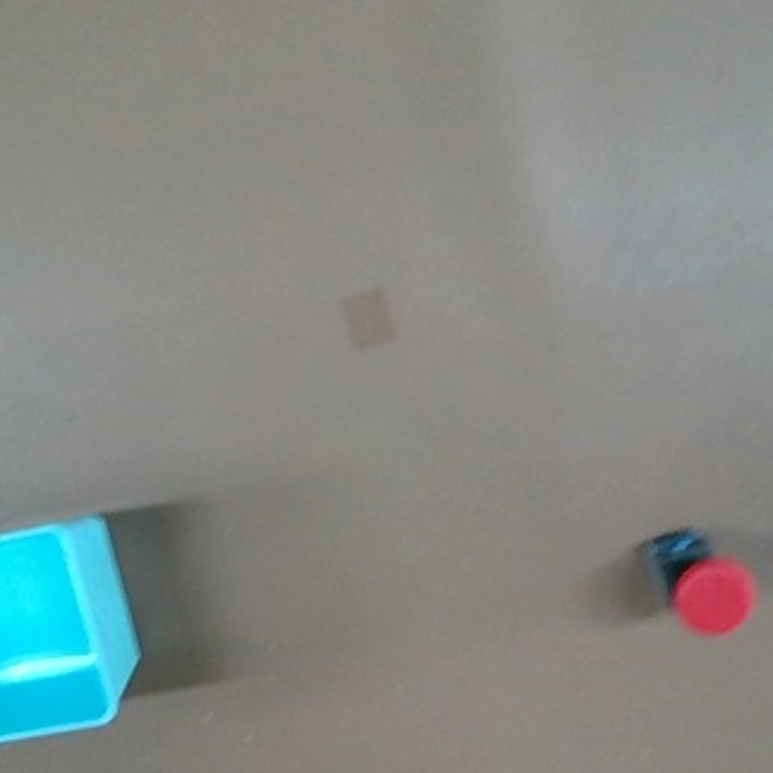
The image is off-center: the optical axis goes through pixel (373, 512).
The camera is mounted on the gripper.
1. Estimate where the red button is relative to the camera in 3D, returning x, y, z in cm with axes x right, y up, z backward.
(16.5, -3.8, -44.8)
